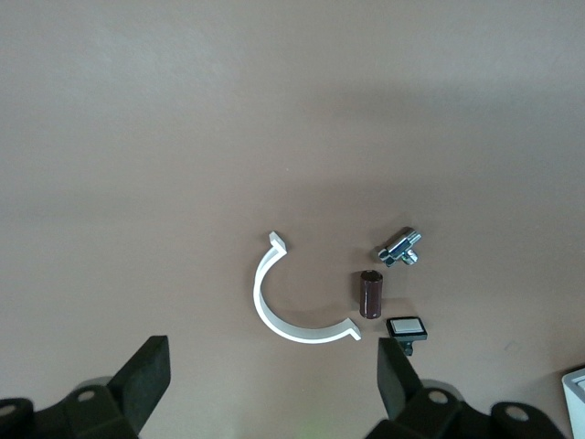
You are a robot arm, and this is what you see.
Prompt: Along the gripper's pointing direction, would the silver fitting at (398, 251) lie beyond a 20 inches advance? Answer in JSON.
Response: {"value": false}

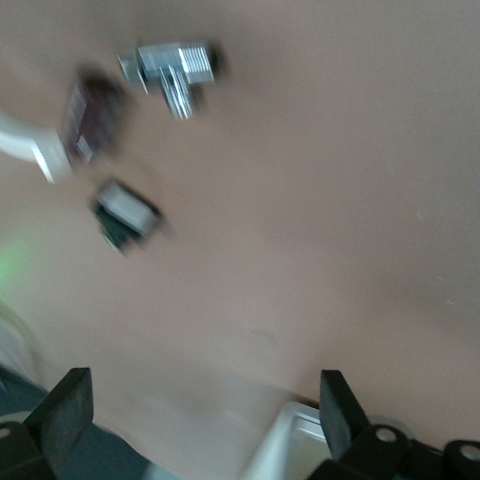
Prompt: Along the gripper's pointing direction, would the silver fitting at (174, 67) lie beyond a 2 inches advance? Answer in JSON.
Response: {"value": true}

